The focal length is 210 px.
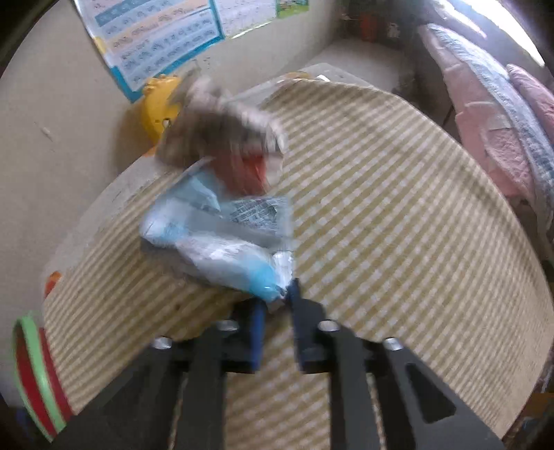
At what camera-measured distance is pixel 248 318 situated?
7.9cm

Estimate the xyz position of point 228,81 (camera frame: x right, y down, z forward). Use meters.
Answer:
(-0.181, -0.552, 0.613)

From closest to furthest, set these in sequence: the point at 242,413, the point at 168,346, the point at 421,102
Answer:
the point at 168,346 → the point at 242,413 → the point at 421,102

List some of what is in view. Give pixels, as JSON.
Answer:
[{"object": "checked tablecloth", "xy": [398, 215]}]

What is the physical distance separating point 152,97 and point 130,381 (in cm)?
53.4

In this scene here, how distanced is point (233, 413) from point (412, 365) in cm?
9.9

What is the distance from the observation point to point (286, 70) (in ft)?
2.85

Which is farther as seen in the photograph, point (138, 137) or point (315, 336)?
point (138, 137)

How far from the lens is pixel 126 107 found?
36.3 centimetres

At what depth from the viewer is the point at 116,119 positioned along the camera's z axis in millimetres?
357

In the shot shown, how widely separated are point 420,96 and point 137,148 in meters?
1.26

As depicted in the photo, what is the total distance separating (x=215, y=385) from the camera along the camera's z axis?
0.04 metres

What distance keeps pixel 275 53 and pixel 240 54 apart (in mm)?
261

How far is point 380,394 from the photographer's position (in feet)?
0.16

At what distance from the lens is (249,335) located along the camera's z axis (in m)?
0.07

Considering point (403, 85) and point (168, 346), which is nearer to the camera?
point (168, 346)

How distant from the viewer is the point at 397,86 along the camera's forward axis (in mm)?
781

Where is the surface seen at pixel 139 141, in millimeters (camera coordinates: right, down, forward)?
(-376, -250, 448)
